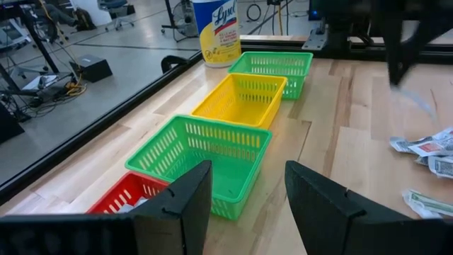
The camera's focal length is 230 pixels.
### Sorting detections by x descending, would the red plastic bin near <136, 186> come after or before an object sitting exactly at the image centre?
after

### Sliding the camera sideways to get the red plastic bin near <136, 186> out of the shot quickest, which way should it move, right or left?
right

